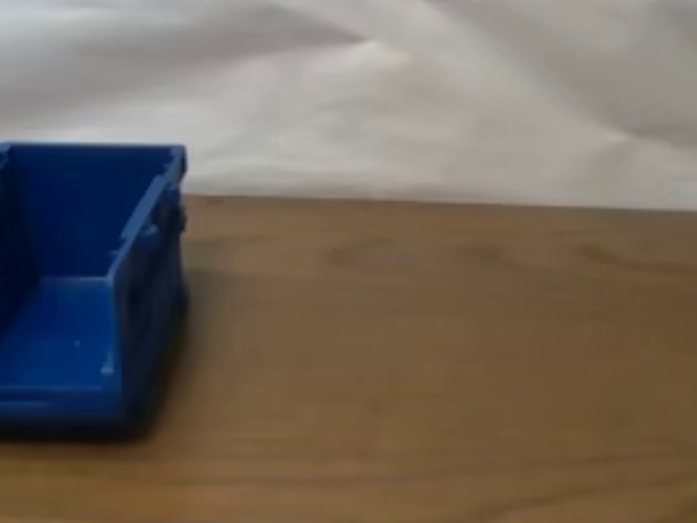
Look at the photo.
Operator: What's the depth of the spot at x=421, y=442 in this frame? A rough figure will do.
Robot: Close to 0.38 metres.
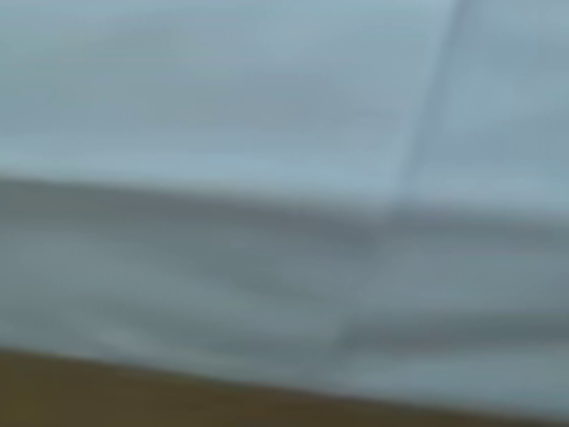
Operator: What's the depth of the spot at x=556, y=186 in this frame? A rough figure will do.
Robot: Close to 0.66 metres.
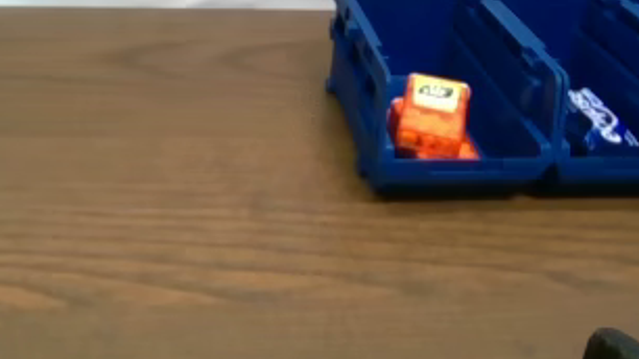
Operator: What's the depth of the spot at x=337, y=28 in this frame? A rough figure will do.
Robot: Close to 0.46 metres.
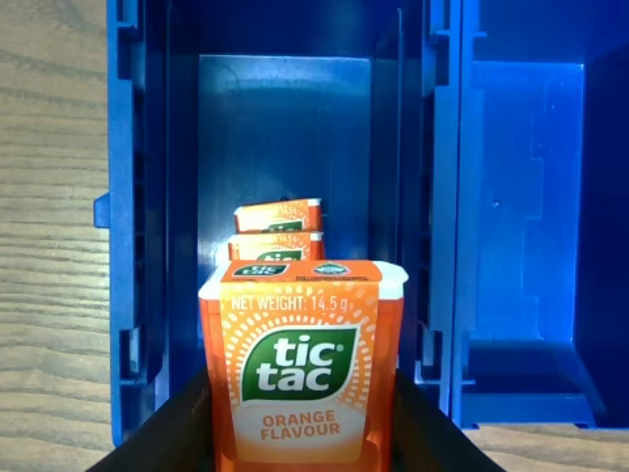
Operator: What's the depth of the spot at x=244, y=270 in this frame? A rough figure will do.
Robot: Close to 0.08 metres.
